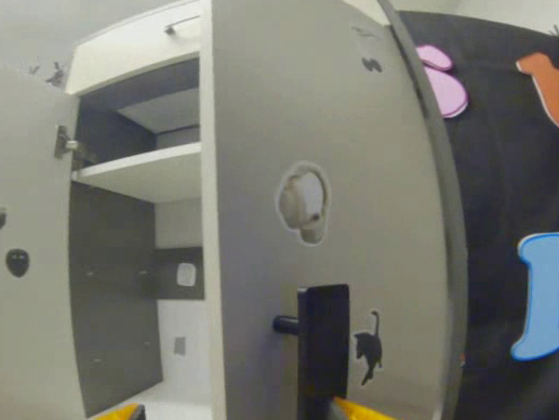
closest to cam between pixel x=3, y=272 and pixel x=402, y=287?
Pixel x=402, y=287
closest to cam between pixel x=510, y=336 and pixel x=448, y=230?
Pixel x=448, y=230
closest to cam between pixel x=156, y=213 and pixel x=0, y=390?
Pixel x=0, y=390
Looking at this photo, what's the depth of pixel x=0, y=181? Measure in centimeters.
Approximately 31.3 cm
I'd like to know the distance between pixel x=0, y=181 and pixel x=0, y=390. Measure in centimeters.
Approximately 28.7 cm
